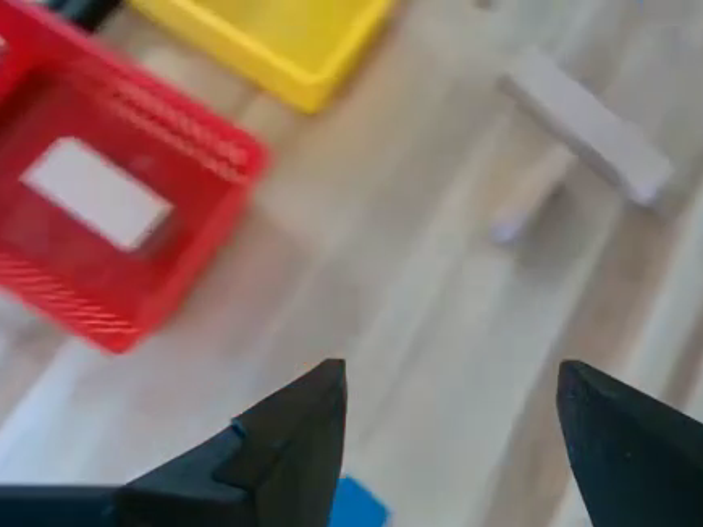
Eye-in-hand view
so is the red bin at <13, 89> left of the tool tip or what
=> Yes.
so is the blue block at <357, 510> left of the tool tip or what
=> Yes.
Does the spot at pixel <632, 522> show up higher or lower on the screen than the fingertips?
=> Lower.
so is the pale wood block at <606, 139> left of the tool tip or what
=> No.
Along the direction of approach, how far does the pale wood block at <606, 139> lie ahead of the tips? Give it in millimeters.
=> 241mm.
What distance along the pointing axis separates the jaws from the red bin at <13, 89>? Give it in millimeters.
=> 192mm.
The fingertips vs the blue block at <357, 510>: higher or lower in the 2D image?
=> Higher.
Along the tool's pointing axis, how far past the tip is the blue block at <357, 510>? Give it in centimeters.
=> 11.0cm.
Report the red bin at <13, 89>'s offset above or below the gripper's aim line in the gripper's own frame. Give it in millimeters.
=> Up: 64mm.
